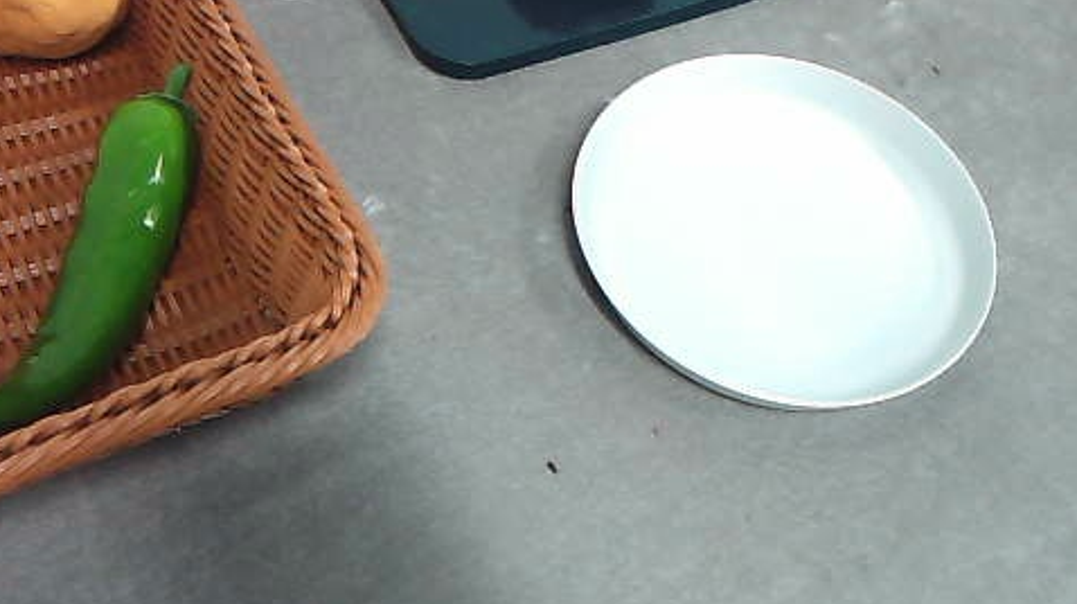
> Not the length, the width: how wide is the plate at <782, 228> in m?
0.184 m.
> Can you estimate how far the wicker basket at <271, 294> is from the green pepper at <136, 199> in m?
0.053 m.
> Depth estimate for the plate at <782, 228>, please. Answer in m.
0.449 m.
